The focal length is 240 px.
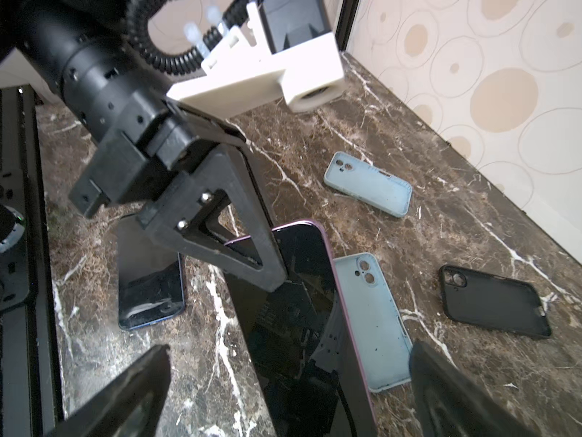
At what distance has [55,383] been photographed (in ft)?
0.796

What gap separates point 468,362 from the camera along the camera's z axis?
30.5 centimetres

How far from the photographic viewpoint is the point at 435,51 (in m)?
0.522

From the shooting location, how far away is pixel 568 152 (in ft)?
1.328

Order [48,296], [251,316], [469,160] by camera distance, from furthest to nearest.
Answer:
[469,160]
[48,296]
[251,316]

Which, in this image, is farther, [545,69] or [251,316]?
[545,69]

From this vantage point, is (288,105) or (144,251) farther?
(144,251)

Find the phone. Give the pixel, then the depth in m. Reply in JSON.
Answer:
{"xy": [295, 302], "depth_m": 0.152}

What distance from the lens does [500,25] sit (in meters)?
0.423

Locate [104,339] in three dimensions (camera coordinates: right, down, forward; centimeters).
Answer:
(-20.5, 12.4, 26.7)

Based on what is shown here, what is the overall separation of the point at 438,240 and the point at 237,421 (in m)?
0.361

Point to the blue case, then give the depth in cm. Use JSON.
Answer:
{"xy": [371, 321], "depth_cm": 31.2}

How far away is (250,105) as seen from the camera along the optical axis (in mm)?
138

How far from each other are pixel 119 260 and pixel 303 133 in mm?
361

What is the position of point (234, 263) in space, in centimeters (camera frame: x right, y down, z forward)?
(-3.3, 2.5, 14.3)

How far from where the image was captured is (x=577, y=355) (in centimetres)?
32.7

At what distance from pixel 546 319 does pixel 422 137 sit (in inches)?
13.90

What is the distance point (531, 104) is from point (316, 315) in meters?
0.541

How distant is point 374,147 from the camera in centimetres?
48.7
